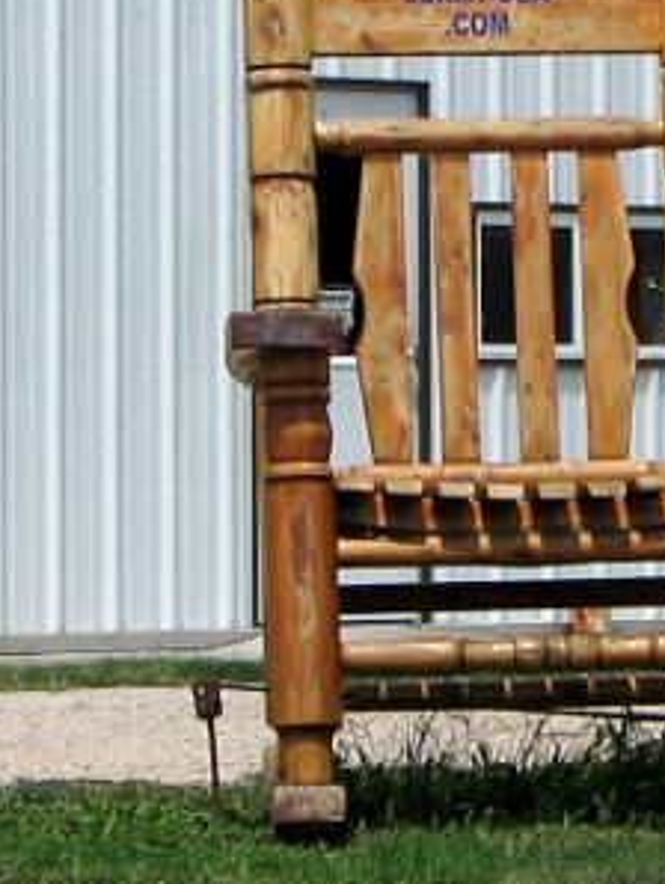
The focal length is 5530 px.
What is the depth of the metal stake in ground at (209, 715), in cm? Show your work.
Edge pixels: (206, 678), (213, 810)
Physical span ≈ 24.0 cm
Span in the image = sqrt((213 - 206)^2 + (810 - 678)^2) = 132 px
Depth = focal length * physical span / span in the image = 5530 * 24.0 / 132 = 1005.5 cm
